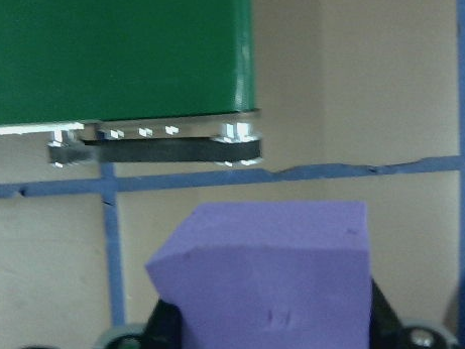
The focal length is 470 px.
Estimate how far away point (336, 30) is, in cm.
30.2
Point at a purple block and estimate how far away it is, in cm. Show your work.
Pixel: (266, 280)
Endpoints: (154, 284), (370, 284)
Apparent size = 370 − 154 = 216 px
Real size ≈ 5.9 cm
Distance from the camera = focal length × real size / apparent size = 470 × 5.9 / 216 = 12.8 cm
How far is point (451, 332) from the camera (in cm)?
32.7
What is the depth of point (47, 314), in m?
0.324
